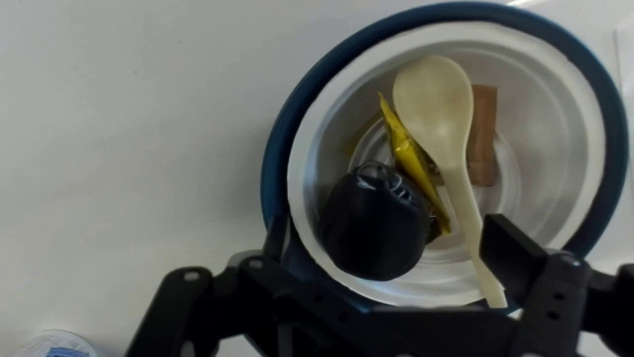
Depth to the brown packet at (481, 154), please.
192 millimeters
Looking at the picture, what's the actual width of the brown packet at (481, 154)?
12 millimeters
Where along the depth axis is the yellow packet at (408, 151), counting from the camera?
183 millimeters
